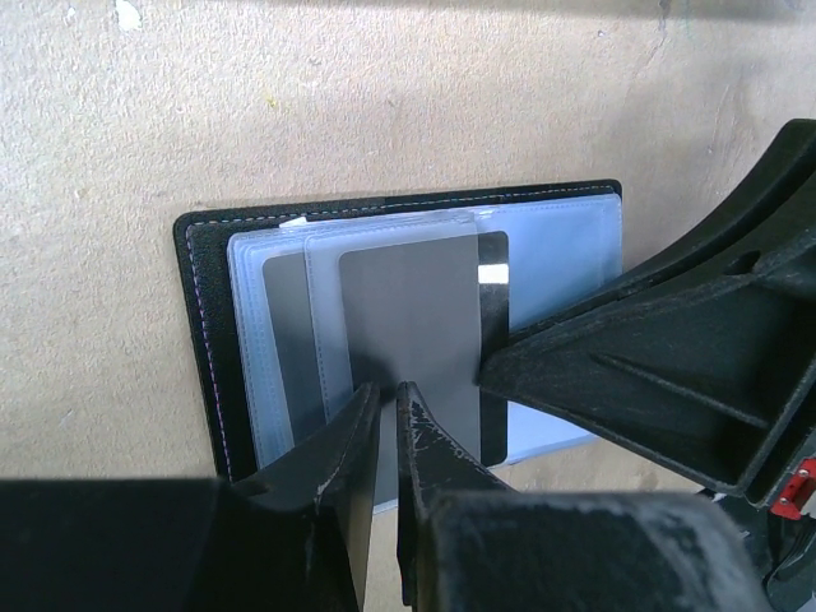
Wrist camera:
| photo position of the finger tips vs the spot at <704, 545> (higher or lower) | higher |
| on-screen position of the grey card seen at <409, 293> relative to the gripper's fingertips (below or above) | above |
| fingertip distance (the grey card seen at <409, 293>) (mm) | 31 |
